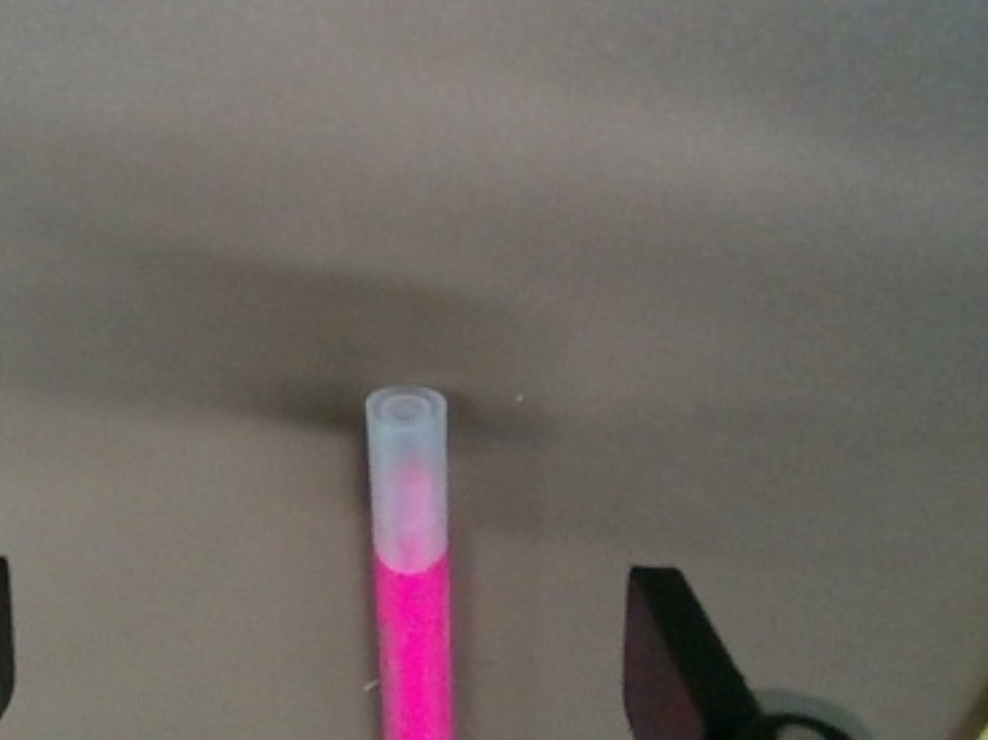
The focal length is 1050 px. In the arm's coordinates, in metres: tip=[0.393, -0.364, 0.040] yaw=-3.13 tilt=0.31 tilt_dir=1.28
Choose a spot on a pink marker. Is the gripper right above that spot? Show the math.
Pink marker: pixel (405, 418)
Going straight down, the gripper lands at: (356, 451)
Error right in the image ≈ 0.011 m
Error up in the image ≈ 0.012 m
Image right, in the arm's axes = (cos(yaw), sin(yaw)) = (cos(-3.13), sin(-3.13)) = (-1.000, -0.012)
Image up, in the arm's axes = (-sin(yaw), cos(yaw)) = (0.012, -1.000)
Move = error right × image right + error up × image up = 0.011 × (-1.000, -0.012) + 0.012 × (0.012, -1.000) = (-0.011, -0.012) m
Target = tip + move = (0.393, -0.364) + (-0.011, -0.012) = (0.382, -0.376) m
Distance to move = √((-0.011)² + (-0.012)²) = 0.016 m
Lined up (within 0.02 m)? 0.016 < 0.02, so yes
